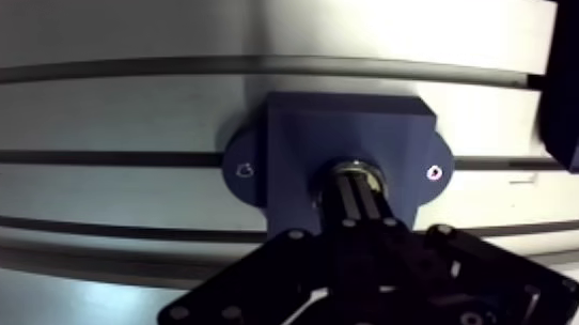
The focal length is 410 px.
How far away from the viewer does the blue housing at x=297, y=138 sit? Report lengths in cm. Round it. 18 cm
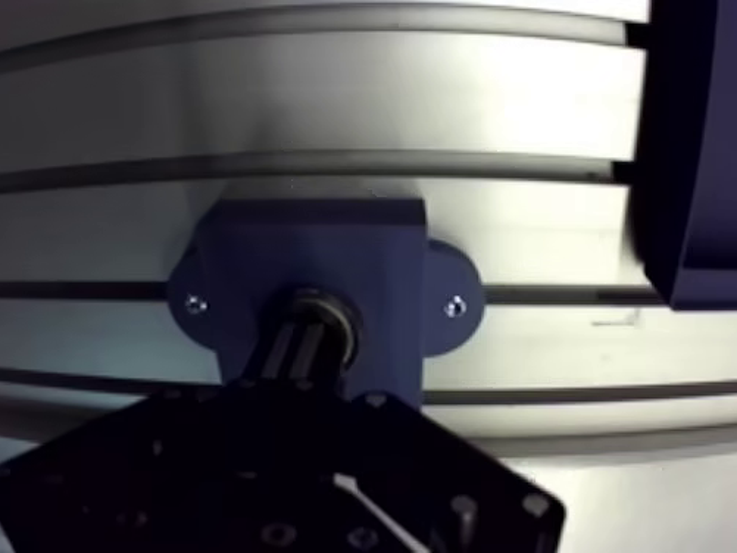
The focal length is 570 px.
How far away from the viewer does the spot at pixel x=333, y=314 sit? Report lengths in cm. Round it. 18 cm
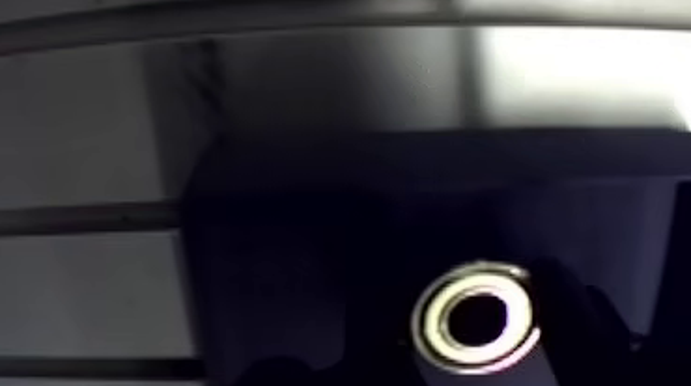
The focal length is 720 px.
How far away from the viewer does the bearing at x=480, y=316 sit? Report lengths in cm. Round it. 18 cm
